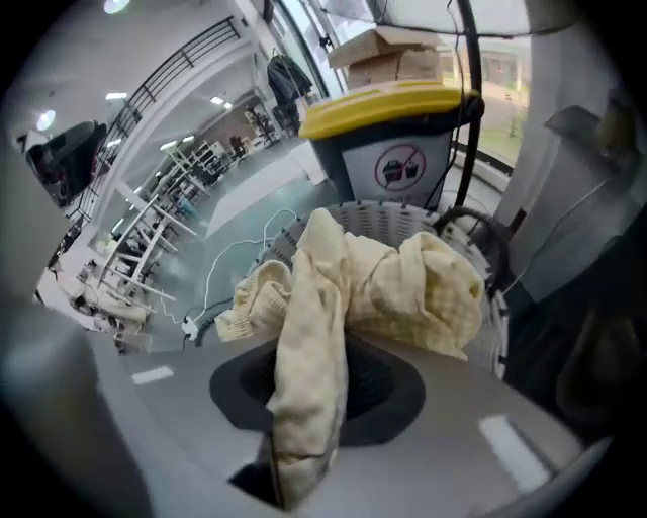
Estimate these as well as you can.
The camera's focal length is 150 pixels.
Q: Tell me the distance between the camera and point (301,149).
A: The depth is 189.6 cm.
Q: Camera-to-point (428,169) range?
A: I'd say 27.8 cm.
Q: From this vantage point, how far off is point (424,127)?
A: It's about 19.9 cm away.
Q: How much distance separates the camera from point (232,248)?
A: Looks like 114.3 cm.
